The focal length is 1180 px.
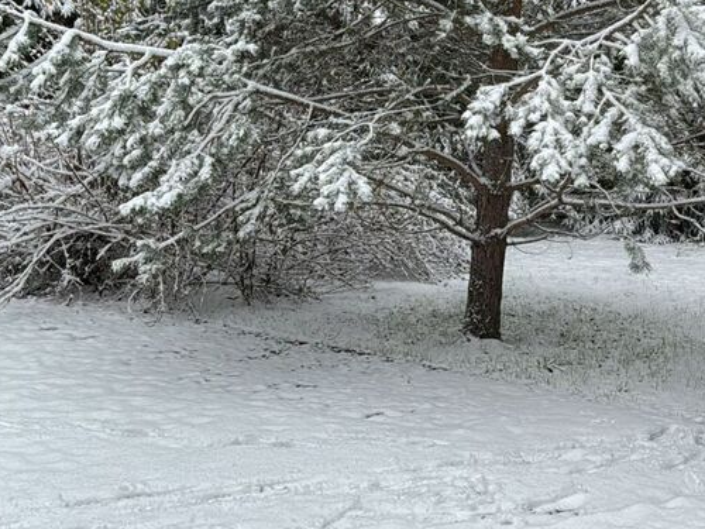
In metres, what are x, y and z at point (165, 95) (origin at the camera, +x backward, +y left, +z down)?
(-7.14, 1.11, -1.01)

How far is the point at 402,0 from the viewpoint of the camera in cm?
802

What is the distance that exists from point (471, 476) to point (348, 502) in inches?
25.9

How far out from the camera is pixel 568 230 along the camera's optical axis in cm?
1627

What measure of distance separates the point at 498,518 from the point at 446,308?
18.9 ft

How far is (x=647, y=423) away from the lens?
637 cm

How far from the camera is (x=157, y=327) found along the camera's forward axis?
9.43m

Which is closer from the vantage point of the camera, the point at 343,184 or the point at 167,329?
the point at 343,184

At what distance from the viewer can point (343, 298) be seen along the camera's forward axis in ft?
36.0

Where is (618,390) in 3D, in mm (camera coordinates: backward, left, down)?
(-7245, -1657, 781)

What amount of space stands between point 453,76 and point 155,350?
113 inches

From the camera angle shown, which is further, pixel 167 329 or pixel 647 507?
pixel 167 329

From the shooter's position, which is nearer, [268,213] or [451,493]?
[451,493]

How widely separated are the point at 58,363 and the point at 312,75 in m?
2.60

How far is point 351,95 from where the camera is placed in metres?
7.96

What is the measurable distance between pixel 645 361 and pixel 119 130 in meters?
3.89

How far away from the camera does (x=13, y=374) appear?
7.61 metres

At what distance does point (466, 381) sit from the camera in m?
7.46

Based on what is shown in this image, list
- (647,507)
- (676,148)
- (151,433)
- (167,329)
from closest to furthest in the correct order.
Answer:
(647,507) → (151,433) → (676,148) → (167,329)

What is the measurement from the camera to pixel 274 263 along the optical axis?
413 inches

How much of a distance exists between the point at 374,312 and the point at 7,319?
3003 mm

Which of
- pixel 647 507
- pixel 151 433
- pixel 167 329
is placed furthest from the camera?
pixel 167 329

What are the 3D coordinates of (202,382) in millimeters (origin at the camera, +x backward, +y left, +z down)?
(-7468, 930, 740)
